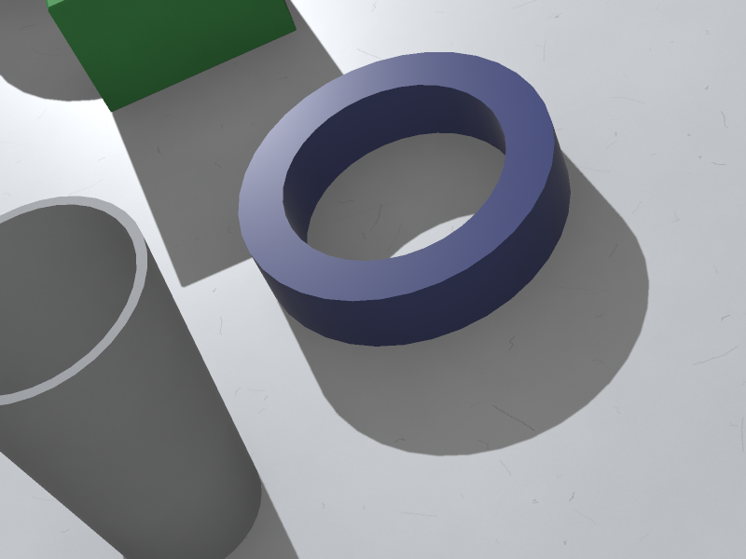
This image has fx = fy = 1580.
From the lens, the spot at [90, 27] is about 58cm away.
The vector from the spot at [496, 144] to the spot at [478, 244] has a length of 7cm.
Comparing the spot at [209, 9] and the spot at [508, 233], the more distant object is the spot at [209, 9].
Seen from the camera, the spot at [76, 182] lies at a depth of 60cm.
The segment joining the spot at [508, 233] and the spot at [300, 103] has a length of 11cm.
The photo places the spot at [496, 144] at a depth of 54cm.
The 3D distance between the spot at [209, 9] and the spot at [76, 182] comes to 8cm.
